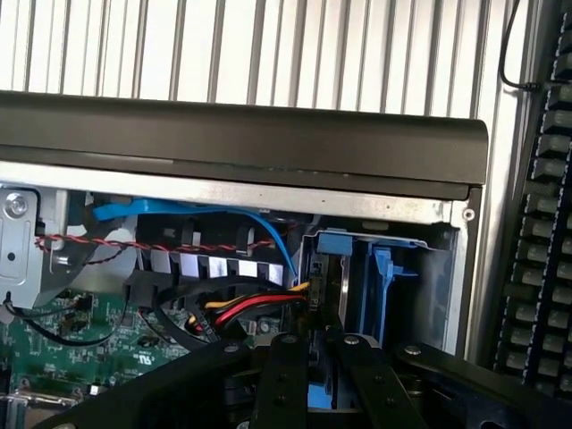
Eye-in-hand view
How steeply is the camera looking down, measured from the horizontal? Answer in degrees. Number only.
84
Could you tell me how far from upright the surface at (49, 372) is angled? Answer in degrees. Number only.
87
